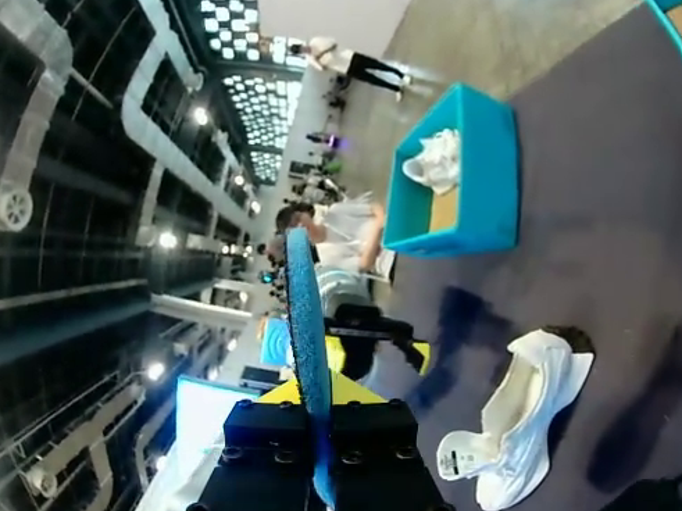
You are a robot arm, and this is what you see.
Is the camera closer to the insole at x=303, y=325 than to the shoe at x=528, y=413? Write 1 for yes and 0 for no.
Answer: 1
